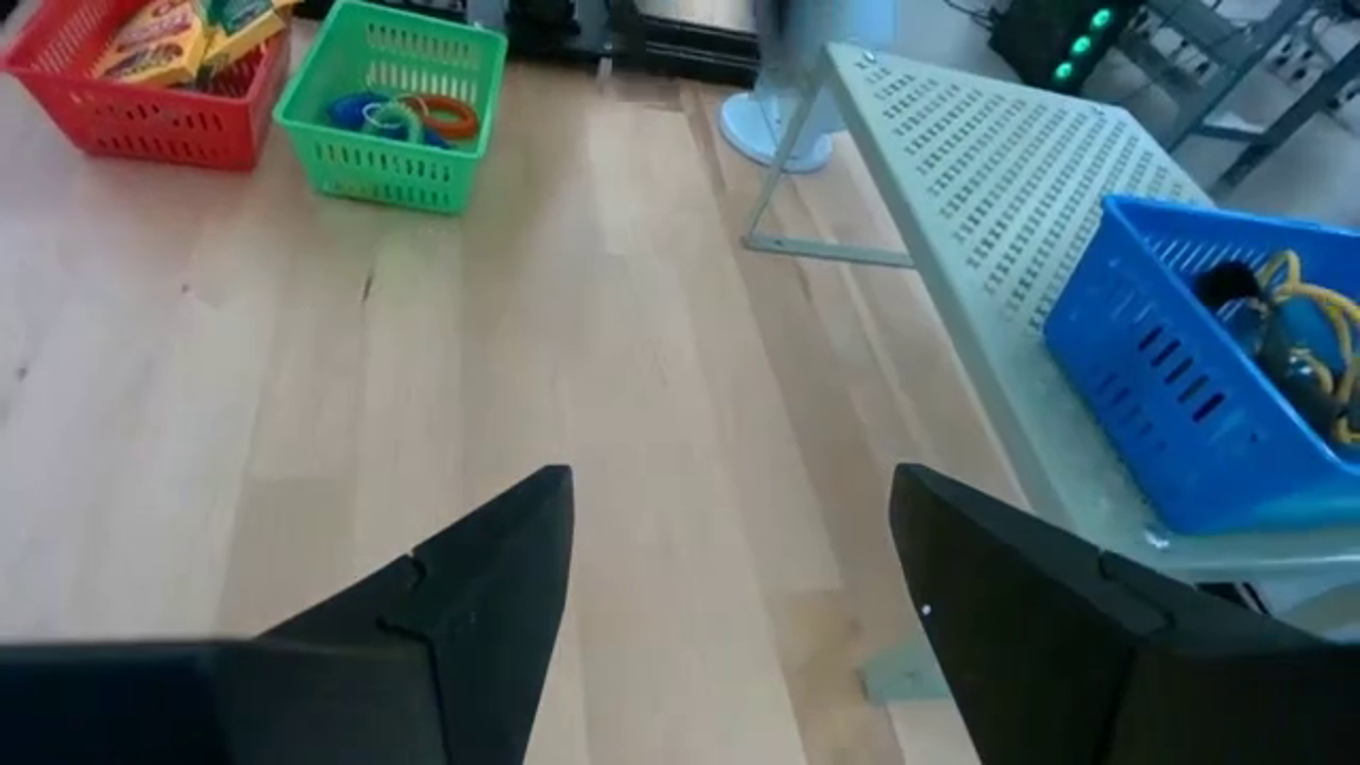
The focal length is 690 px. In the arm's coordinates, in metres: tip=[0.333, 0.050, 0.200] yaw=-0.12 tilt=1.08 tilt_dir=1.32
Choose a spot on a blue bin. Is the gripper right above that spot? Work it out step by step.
Blue bin: at (1235, 468)
Spot straight below the gripper: below the picture
Offset right in the picture ≈ 0.167 m
Offset up in the picture ≈ 0.052 m
Picture right, in the arm's axes = (cos(yaw), sin(yaw)) = (cos(-0.12), sin(-0.12)) = (0.993, -0.120)
Picture up, in the arm's axes = (-sin(yaw), cos(yaw)) = (0.120, 0.993)
Move = offset right × picture right + offset up × picture up = 0.167 × (0.993, -0.120) + 0.052 × (0.120, 0.993) = (0.172, 0.032) m
Goal = tip + move = (0.333, 0.050) + (0.172, 0.032) = (0.505, 0.082) m
Length of the move = √(0.172² + 0.032²) = 0.175 m
Lined up (within 0.02 m)? 0.175 ≥ 0.02, so no
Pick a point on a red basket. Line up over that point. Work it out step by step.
Red basket: at (124, 120)
Spot straight below the gripper: below the picture
Offset right in the picture ≈ -0.286 m
Offset up in the picture ≈ 0.299 m
Picture right, in the arm's axes = (cos(yaw), sin(yaw)) = (cos(-0.12), sin(-0.12)) = (0.993, -0.120)
Picture up, in the arm's axes = (-sin(yaw), cos(yaw)) = (0.120, 0.993)
Move = offset right × picture right + offset up × picture up = -0.286 × (0.993, -0.120) + 0.299 × (0.120, 0.993) = (-0.248, 0.331) m
Goal = tip + move = (0.333, 0.050) + (-0.248, 0.331) = (0.085, 0.381) m
Length of the move = √((-0.248)² + 0.331²) = 0.414 m
Lined up to begin with (within 0.02 m)? 0.414 ≥ 0.02, so no
